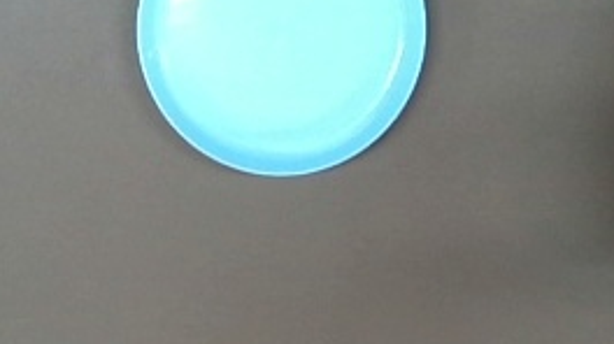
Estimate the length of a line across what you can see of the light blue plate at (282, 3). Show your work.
Real size ~ 18.4 cm
Edges: (138, 29), (424, 29)
Size in the image = 424 - 138 = 286 px
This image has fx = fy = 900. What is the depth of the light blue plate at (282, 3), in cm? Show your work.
Depth = focal length * real size / size in the image = 900 * 18.4 / 286 = 57.9 cm
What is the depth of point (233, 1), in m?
0.583
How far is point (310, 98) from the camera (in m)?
0.596
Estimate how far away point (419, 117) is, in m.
0.604
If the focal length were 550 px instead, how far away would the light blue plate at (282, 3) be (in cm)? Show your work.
Depth = focal length * real size / size in the image = 550 * 18.4 / 286 = 35.4 cm
